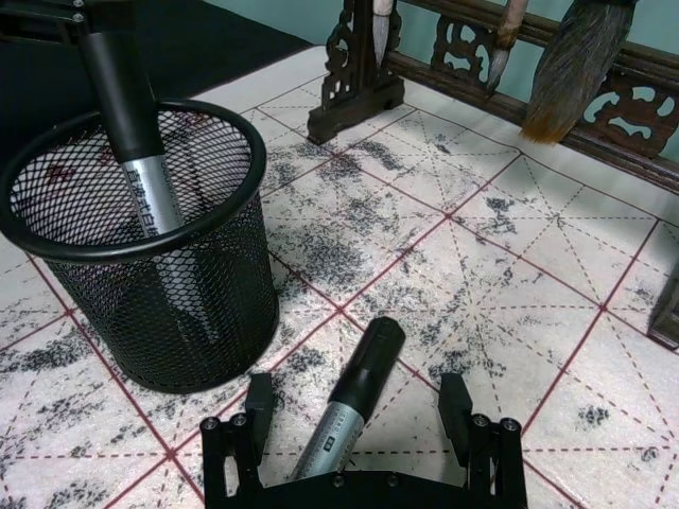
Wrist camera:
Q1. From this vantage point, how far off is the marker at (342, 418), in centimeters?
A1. 16.2 cm

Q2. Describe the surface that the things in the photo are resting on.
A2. They rest on a white sheet with a grid of red lines and scattered dark ink marks.

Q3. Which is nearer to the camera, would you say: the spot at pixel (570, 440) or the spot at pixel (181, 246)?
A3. The spot at pixel (181, 246)

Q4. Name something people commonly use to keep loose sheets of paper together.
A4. A paper clip

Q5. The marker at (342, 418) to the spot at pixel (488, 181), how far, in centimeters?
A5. 20.0 cm

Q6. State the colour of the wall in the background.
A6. The wall in the background is a pale blue-green.

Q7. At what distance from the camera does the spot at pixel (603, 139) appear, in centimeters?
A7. 22.0 cm

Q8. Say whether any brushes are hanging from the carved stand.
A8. Yes, several brushes are hanging from the carved stand.

